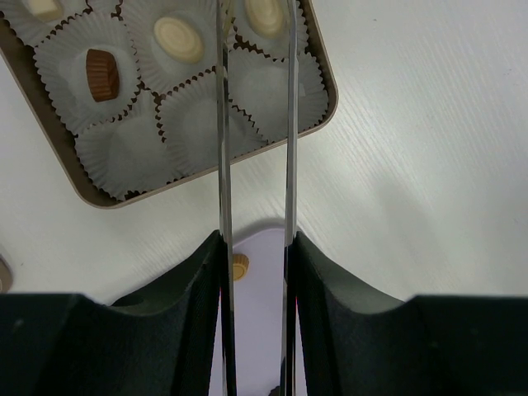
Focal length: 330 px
1. Need to know how long the chocolate at (101, 66) is before moving on. Use centimeters.
3.4cm
2. Please work out how wide the chocolate at (101, 66) is. Use centimeters.
2.2cm
3. What's the 3D distance the chocolate at (101, 66) to the box at (17, 54)? Use centimeters.
4.7cm
